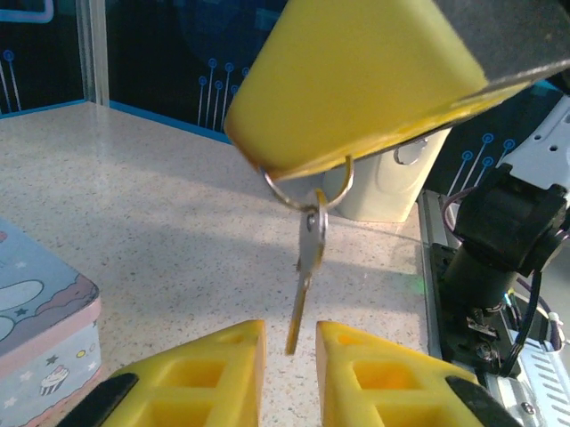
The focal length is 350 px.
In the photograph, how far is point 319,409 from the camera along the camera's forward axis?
25.6 cm

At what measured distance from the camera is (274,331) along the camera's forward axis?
310 mm

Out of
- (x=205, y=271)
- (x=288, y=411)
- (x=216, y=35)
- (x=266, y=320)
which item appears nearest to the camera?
(x=288, y=411)

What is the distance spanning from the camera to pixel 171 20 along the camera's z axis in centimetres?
68.5

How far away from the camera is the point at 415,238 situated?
50.6cm

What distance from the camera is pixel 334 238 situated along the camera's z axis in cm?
46.1

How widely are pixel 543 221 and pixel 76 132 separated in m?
0.670

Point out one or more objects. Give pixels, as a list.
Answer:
- key ring (308, 191)

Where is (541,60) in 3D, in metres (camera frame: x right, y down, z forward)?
(0.045, -0.027, 0.060)

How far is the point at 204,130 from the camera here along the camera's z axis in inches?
29.73

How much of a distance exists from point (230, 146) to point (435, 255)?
0.417 meters

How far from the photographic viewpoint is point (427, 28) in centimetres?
5.1

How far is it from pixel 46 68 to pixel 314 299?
0.702m

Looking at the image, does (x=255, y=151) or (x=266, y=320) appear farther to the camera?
(x=266, y=320)

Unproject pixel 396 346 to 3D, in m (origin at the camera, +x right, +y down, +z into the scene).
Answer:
(0.024, 0.029, 0.074)

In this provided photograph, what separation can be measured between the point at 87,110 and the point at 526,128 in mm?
816

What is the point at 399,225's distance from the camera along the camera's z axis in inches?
20.90

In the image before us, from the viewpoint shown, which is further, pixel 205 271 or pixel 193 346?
pixel 205 271
